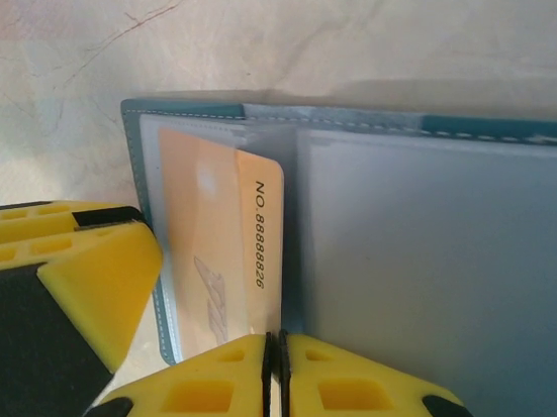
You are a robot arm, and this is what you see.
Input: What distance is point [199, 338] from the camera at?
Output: around 13.6 cm
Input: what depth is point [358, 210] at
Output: around 7.7 cm
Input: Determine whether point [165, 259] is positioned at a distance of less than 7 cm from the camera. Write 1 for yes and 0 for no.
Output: 0
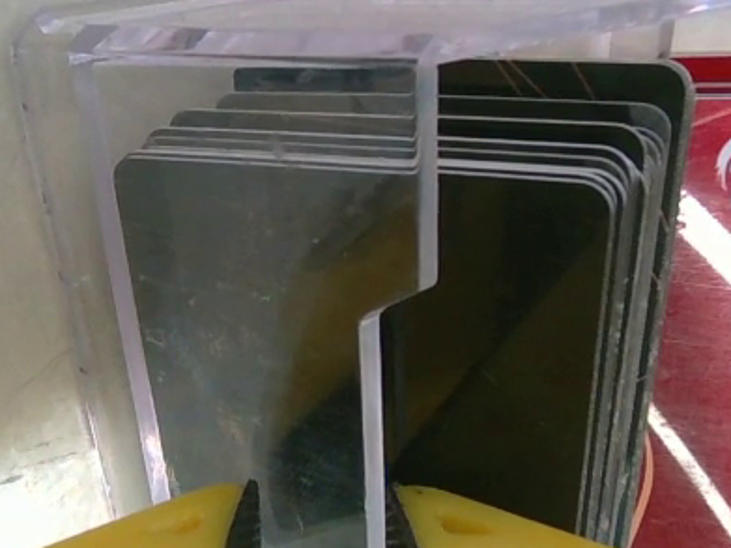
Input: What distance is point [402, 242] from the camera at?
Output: around 7.5 cm
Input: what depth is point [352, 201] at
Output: around 7.5 cm
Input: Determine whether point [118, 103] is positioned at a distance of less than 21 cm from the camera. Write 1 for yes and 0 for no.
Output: 1
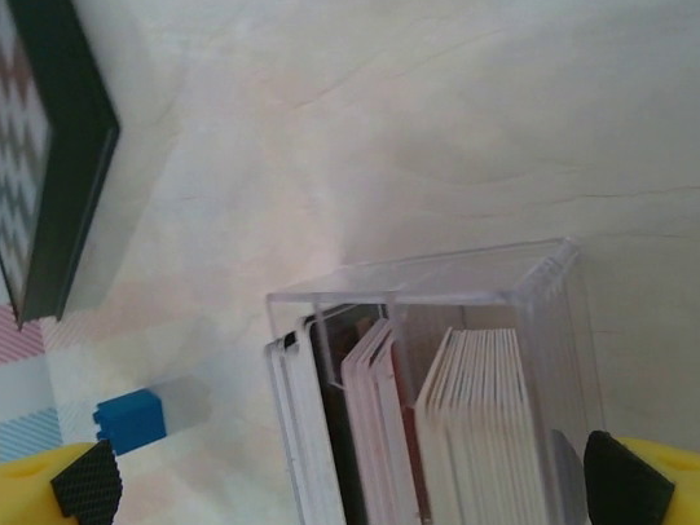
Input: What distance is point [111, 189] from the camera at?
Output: around 37.9 cm
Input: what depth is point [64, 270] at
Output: around 49.2 cm
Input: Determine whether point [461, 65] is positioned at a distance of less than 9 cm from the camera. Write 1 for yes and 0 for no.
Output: 0
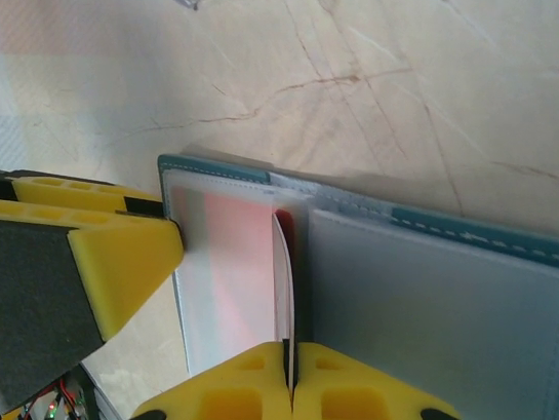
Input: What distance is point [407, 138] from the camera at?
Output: around 8.5 cm
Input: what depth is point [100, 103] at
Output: around 20.0 cm
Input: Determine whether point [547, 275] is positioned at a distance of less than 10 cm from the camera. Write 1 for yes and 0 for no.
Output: 1
